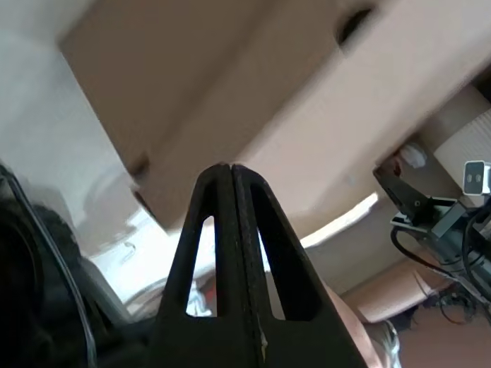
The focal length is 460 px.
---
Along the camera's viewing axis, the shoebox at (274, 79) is 24 centimetres out.
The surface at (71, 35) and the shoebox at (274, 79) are 16 centimetres apart.
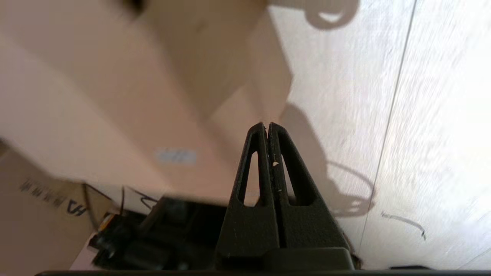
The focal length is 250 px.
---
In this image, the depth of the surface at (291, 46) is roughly 24 centimetres.
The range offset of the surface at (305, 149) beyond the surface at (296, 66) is 13 centimetres.
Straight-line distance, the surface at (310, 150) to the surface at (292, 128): 6 centimetres.
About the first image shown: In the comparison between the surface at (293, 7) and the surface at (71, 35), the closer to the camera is the surface at (293, 7).
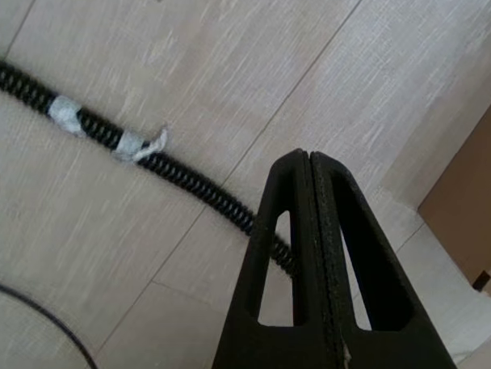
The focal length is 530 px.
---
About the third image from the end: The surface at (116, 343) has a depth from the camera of 40 centimetres.
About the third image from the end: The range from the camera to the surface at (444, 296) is 159 centimetres.
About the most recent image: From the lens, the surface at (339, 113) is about 45 centimetres away.
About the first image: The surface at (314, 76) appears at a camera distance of 23 centimetres.
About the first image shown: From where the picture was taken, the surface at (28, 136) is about 39 centimetres away.
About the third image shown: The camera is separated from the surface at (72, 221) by 48 centimetres.
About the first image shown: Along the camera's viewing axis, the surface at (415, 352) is 162 centimetres out.
